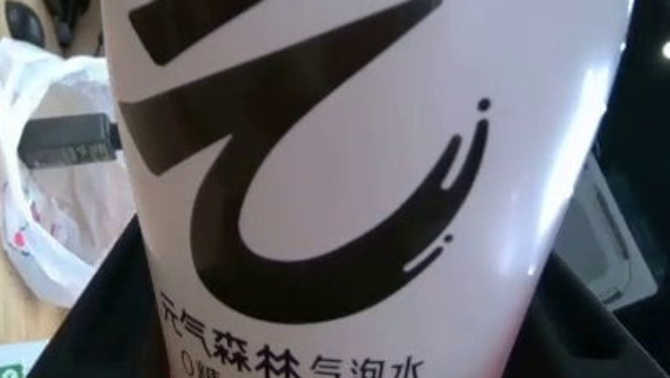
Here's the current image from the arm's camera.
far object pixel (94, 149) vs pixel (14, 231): Pixel (94, 149)
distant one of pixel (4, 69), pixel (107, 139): Pixel (107, 139)
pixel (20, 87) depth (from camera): 540 millimeters
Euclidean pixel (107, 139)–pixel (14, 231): 171 millimeters
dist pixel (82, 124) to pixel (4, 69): 106 millimeters
